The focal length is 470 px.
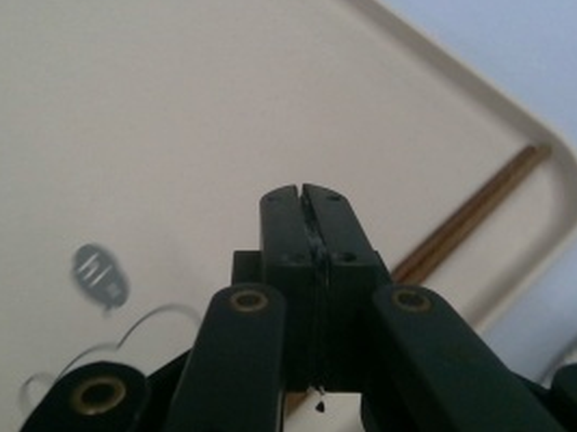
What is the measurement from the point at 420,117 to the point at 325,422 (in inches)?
5.35

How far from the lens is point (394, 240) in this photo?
0.646ft

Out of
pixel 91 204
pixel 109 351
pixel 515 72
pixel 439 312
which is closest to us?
pixel 439 312

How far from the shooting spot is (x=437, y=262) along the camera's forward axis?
0.192 meters

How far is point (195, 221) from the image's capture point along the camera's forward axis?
0.202 m

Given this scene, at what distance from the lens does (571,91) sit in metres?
0.224

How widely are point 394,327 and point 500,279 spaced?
141 mm

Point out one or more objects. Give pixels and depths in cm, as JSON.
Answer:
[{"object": "chopsticks", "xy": [472, 208], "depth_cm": 20.0}, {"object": "tray", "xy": [20, 135], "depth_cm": 22.3}]

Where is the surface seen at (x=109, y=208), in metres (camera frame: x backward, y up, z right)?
(-0.206, 0.003, -0.080)

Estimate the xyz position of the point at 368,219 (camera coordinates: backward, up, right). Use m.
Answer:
(-0.201, -0.001, 0.033)

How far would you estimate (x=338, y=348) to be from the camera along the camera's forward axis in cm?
7.9

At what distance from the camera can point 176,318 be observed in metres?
0.187

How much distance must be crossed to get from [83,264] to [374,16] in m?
0.183

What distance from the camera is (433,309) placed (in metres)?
0.071

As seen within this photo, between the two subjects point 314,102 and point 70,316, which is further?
point 314,102

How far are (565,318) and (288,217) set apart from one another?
0.145 metres

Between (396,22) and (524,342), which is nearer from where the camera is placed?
(524,342)

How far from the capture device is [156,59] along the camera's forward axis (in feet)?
0.775
